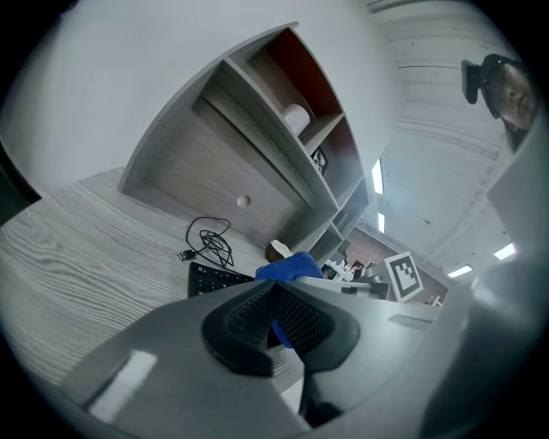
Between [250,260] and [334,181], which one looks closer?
[250,260]

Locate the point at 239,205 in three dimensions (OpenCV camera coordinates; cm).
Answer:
(-12.3, -4.6, 46.1)

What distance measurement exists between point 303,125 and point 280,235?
0.472 m

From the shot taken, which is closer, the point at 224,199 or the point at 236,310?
the point at 236,310

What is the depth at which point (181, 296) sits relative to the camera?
0.132 m

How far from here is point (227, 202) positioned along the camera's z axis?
17.11 inches

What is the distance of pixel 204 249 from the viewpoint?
0.252 metres

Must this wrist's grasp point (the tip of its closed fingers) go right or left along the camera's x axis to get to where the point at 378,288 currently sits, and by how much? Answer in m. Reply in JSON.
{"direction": "right", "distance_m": 0.129}

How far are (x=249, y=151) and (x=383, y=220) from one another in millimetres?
4426

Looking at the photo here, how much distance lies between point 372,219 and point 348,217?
4366mm

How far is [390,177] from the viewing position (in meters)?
2.075

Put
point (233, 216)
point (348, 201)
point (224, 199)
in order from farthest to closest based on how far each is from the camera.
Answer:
point (348, 201) → point (233, 216) → point (224, 199)

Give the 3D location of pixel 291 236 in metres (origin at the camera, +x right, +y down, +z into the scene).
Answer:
(0.089, 0.092, 0.641)

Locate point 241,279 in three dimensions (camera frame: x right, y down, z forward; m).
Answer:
(-0.056, 0.108, 0.209)

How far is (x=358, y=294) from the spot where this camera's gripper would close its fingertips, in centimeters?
11.2

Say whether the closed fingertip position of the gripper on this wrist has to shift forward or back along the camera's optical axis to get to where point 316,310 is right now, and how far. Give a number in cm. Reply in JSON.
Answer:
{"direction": "back", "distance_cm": 5.3}

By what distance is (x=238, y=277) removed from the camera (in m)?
0.208

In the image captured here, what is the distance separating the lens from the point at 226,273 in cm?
19.5

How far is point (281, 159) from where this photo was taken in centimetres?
43.0

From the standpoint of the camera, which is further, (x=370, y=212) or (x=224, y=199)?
(x=370, y=212)

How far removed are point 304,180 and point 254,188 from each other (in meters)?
0.210

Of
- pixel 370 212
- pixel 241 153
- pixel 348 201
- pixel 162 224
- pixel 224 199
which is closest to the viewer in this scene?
pixel 162 224

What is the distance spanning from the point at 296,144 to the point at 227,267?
348 mm

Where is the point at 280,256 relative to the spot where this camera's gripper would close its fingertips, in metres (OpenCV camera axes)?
(0.018, 0.082, 0.330)

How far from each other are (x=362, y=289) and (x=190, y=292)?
21.5 centimetres

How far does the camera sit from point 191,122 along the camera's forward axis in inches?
10.61

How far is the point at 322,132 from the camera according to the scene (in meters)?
0.337
